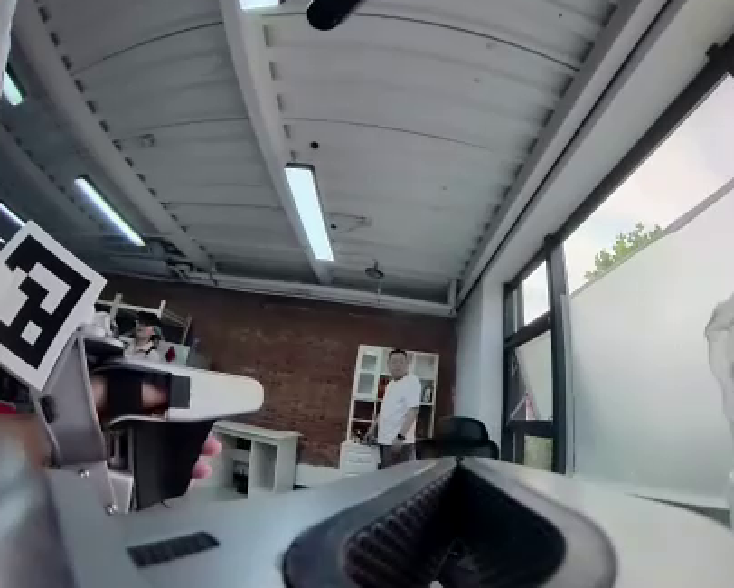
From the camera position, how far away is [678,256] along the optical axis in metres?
0.670

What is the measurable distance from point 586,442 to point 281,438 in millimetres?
2790

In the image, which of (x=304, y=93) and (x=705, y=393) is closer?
(x=705, y=393)

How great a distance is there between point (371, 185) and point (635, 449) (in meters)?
2.548

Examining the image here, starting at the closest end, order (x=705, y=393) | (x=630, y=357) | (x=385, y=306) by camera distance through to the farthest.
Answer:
(x=705, y=393) < (x=630, y=357) < (x=385, y=306)

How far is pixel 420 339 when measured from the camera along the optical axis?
11.752 feet

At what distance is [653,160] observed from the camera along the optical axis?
83.2 centimetres

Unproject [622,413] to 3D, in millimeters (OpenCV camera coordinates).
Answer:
(1231, 589, 864)

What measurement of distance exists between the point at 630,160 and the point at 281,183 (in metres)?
2.398

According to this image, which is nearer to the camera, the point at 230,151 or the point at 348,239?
the point at 230,151

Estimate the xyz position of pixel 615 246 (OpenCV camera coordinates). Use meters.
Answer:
(1.362, -0.318, 1.113)

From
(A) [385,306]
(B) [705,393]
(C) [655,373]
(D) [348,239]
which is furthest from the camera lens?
(A) [385,306]

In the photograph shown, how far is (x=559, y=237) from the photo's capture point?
67.71 inches

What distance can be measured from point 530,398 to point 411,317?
6.696 feet

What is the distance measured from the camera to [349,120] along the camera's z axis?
1762 millimetres

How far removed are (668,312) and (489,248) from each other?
173.0 centimetres

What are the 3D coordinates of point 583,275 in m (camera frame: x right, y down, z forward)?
(1.385, -0.158, 1.408)

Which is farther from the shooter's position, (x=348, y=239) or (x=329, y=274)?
(x=329, y=274)

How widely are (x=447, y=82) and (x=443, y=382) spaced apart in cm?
315.5

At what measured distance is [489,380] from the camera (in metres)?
2.296

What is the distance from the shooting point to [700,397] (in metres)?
0.464

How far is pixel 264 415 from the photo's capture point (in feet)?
11.109

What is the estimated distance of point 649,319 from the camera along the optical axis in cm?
80.4
